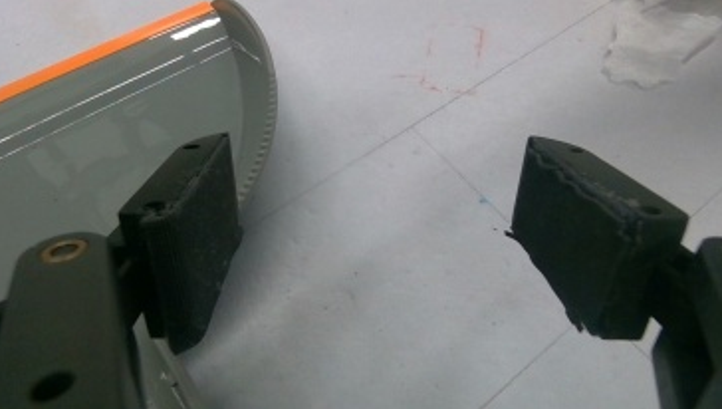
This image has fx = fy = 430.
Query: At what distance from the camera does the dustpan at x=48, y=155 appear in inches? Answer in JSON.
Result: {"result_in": 6.8}
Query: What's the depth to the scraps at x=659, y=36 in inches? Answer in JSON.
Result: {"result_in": 7.8}
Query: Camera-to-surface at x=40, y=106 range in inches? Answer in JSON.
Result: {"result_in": 7.2}
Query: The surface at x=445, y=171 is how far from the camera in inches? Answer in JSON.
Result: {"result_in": 6.6}
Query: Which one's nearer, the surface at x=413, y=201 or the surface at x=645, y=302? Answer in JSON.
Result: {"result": "surface at x=645, y=302"}
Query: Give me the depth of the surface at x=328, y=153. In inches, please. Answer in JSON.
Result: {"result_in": 6.8}
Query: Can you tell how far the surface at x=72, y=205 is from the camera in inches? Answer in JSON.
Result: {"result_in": 6.3}
